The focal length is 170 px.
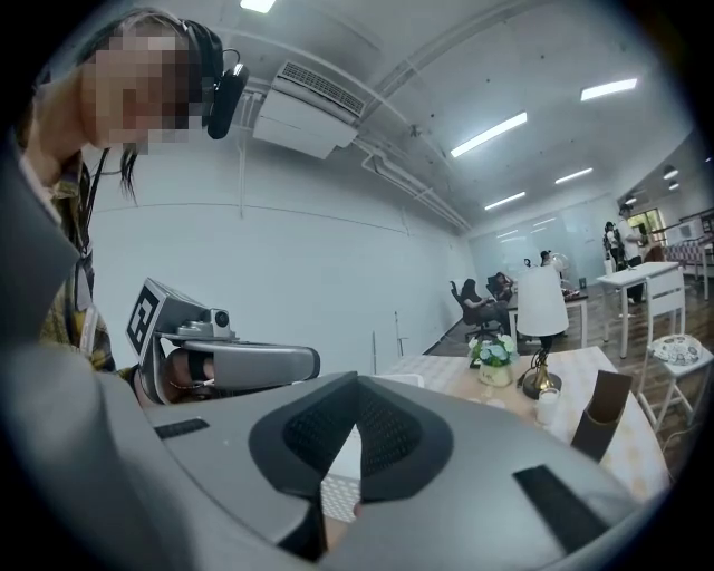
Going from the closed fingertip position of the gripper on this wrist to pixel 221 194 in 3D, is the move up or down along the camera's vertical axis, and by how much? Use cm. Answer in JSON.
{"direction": "up", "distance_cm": 79.1}

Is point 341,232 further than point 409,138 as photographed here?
No

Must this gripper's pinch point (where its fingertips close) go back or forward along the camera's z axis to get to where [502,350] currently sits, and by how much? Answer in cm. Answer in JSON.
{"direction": "forward", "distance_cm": 31.6}

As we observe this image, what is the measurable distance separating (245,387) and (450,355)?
286.7 cm

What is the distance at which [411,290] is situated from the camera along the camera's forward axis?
256.6cm

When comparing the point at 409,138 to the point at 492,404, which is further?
the point at 409,138

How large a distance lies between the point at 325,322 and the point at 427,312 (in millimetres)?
1985

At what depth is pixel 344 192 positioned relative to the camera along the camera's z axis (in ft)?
6.71

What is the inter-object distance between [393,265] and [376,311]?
767 mm

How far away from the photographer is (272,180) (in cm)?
142.0

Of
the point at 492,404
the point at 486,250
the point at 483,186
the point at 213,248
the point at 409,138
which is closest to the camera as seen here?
the point at 492,404

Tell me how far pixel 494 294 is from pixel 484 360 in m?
3.25

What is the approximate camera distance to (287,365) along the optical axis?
0.10 meters

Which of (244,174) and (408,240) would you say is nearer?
(244,174)

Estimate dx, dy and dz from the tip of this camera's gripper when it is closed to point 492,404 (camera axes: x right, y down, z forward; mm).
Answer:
(426, 323, 260)

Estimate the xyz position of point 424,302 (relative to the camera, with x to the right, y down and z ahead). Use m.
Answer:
(1.160, 0.342, 2.758)

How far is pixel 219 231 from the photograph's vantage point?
1059 millimetres

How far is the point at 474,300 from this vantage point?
2.56 meters

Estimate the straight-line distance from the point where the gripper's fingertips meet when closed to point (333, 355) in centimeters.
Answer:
154.0

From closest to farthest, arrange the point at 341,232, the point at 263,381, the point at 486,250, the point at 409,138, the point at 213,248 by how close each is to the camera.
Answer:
the point at 263,381 < the point at 213,248 < the point at 341,232 < the point at 409,138 < the point at 486,250

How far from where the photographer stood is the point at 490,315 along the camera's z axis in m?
2.21

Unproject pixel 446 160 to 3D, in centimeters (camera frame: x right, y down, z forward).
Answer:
(144.1, -196.9, 215.3)

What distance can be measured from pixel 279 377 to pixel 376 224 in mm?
2427

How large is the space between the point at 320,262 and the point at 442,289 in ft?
9.24

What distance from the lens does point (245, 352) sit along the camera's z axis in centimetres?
9.7

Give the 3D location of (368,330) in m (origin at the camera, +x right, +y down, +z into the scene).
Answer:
(0.134, 0.537, 1.842)

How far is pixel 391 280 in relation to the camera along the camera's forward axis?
2.28m
